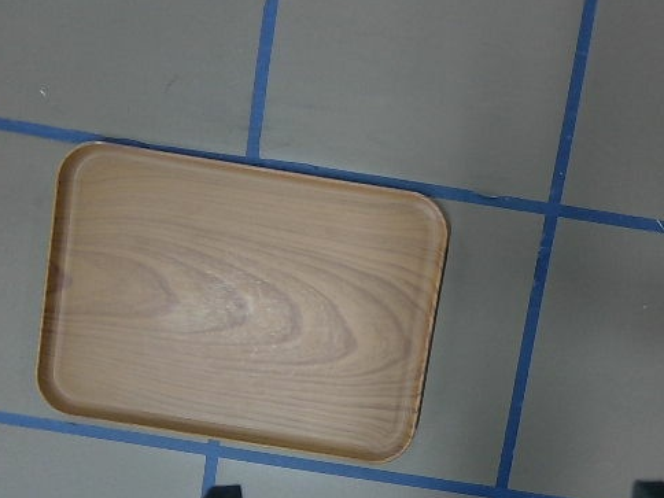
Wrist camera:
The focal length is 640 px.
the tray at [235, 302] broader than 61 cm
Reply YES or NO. NO
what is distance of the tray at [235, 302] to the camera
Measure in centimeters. 51.6
